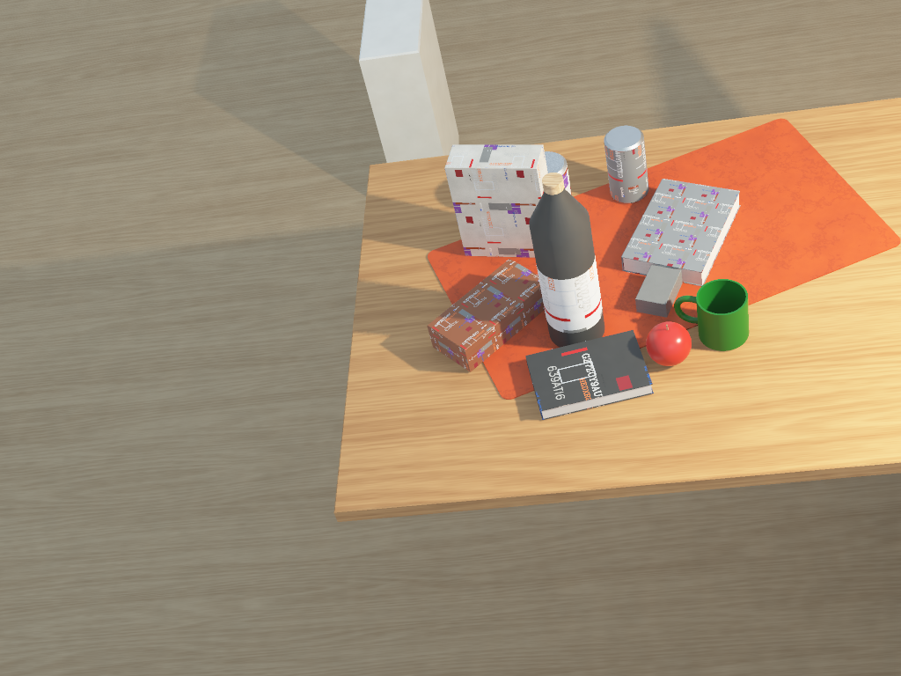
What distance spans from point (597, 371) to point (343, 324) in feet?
5.020

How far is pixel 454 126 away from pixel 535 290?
1.795 meters

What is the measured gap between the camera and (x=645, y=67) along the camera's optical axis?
3.967m

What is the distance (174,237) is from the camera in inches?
150.43

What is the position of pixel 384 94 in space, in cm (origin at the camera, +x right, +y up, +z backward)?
(-16.6, 61.7, -339.4)

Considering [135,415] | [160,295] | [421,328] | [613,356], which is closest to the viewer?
[613,356]

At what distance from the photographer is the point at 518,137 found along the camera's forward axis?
12.624ft

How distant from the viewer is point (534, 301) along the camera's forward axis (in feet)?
6.942

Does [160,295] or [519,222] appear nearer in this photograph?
[519,222]

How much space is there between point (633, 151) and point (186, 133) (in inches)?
89.79

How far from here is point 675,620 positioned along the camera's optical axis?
269.9cm

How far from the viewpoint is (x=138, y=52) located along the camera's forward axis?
4532 millimetres

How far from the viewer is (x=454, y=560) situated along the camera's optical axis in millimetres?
2894

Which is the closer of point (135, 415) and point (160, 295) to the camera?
point (135, 415)

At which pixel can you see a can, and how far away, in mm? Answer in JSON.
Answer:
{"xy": [626, 164], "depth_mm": 2215}

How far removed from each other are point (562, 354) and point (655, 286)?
0.190 meters

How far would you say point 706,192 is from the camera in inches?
87.38

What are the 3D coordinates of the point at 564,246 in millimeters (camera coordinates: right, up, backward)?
(163, 132, -1915)
